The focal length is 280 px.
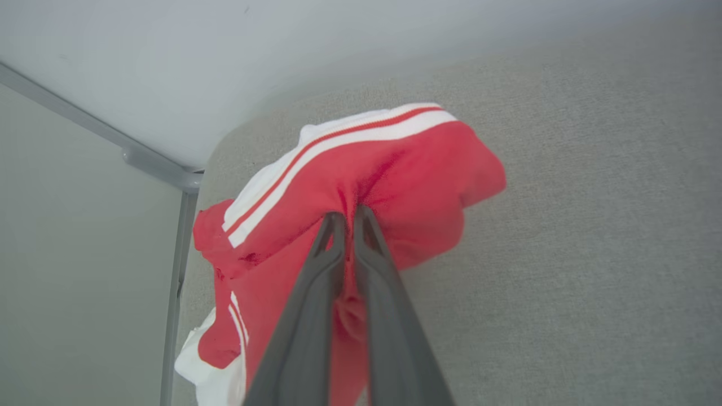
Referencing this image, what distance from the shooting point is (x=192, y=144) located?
2.113 feet

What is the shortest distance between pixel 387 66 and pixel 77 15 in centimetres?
45.2

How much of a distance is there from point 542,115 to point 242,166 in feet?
1.022

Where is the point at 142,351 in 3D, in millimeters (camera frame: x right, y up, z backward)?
(-434, -316, -530)

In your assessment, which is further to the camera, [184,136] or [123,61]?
[184,136]

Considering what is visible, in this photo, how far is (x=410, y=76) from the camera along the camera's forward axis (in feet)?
1.009

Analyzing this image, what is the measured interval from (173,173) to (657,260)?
857 millimetres

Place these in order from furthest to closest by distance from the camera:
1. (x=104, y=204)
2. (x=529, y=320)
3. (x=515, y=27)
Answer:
(x=104, y=204), (x=515, y=27), (x=529, y=320)

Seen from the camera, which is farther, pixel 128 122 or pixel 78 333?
pixel 128 122

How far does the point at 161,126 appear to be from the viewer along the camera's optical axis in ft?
1.902

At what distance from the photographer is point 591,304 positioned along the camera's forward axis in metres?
0.179

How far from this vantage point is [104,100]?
50.0 centimetres

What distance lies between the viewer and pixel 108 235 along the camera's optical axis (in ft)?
1.678

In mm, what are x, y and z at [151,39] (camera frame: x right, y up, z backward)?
(-310, 232, -395)

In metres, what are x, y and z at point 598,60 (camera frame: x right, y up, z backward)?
(0.235, 0.131, -0.258)

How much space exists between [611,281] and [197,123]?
686 millimetres

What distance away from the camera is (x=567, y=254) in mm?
194

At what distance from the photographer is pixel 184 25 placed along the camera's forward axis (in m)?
0.380

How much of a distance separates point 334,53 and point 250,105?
20.4 centimetres

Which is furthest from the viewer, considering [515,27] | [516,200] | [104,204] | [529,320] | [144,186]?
[144,186]

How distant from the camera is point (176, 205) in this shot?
0.694 meters

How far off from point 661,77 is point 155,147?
875 mm

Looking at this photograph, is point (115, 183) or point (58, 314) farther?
point (115, 183)
